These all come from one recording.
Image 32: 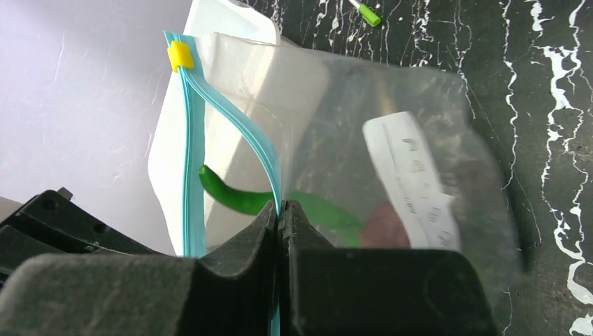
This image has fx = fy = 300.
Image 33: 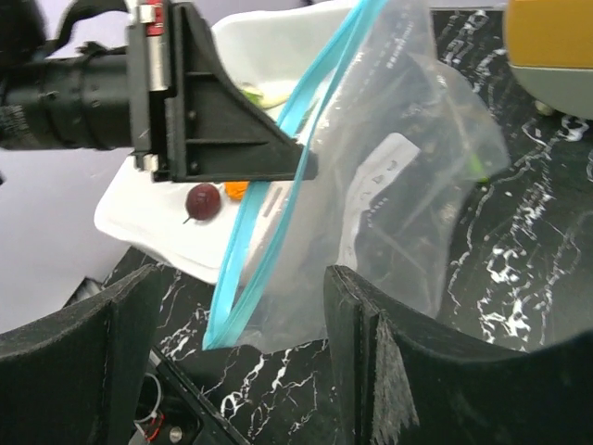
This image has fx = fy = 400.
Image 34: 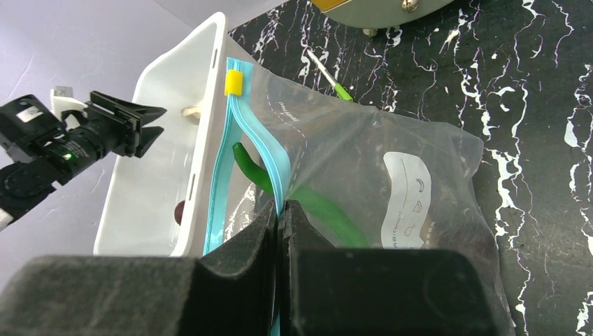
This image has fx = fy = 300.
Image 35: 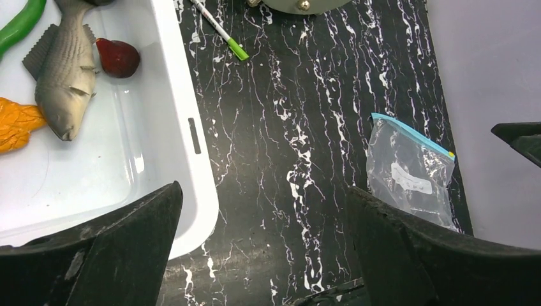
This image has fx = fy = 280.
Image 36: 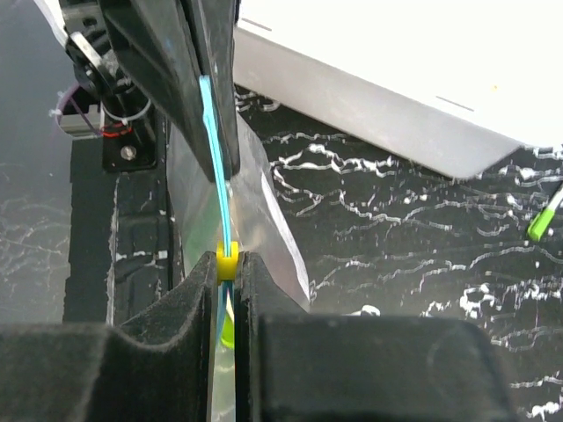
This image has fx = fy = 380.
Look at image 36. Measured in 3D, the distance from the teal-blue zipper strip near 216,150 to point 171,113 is 0.032 m.
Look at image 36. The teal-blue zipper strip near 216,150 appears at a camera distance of 0.134 m.
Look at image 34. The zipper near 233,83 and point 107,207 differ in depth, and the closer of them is the zipper near 233,83.
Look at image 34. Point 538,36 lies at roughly 0.321 m from the camera.
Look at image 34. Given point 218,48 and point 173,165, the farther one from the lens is point 173,165.
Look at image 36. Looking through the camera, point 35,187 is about 0.455 m away.
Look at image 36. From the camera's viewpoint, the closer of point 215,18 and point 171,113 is point 215,18.
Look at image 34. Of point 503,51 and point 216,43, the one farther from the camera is point 216,43.
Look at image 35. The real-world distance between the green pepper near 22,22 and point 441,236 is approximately 0.461 m.
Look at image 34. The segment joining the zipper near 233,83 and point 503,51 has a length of 0.329 m.
